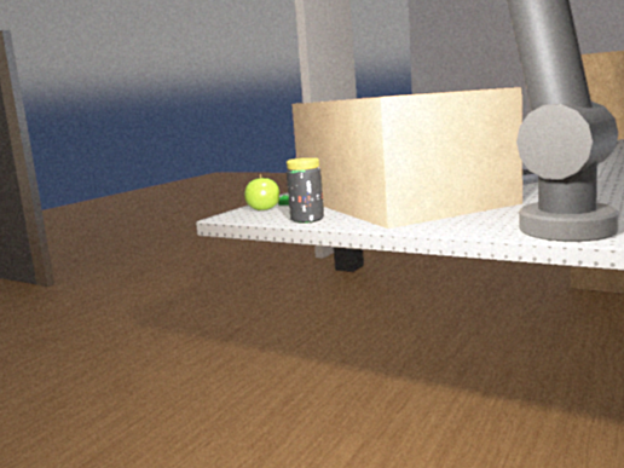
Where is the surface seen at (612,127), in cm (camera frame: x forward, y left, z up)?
(77.6, -43.9, 15.6)

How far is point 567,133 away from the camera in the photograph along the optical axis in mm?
734

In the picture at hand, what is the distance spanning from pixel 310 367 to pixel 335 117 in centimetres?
98.6

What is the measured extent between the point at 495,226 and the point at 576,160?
18.6 cm

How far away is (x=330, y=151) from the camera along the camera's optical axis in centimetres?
108.6

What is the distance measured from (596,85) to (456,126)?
1386mm

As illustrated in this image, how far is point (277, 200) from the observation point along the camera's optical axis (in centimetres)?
116.3

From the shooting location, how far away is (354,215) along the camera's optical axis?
1.03 meters

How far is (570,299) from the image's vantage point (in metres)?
2.13

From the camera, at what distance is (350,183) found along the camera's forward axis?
1.03 m

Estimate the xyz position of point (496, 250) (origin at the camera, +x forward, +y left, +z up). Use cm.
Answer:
(80.7, -27.4, -2.5)

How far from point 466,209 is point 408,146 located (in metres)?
0.17

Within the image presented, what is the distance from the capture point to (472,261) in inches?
105.98

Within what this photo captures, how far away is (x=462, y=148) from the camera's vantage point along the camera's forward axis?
3.136ft

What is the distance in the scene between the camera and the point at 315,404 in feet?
5.13

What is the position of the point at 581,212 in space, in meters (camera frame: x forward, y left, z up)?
(0.776, -0.389, 0.032)
